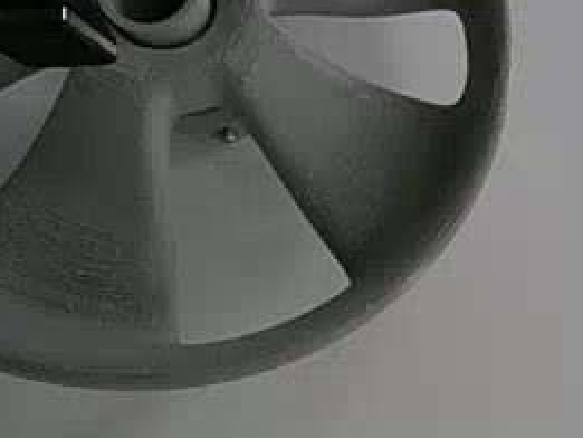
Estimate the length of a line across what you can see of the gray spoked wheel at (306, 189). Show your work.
True size ≈ 17.8 cm
Edges: (3, 189), (476, 189)
Size in the image = 476 − 3 = 473 px
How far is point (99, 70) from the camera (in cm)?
17.0
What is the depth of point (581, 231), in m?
0.29
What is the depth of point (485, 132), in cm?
19.6
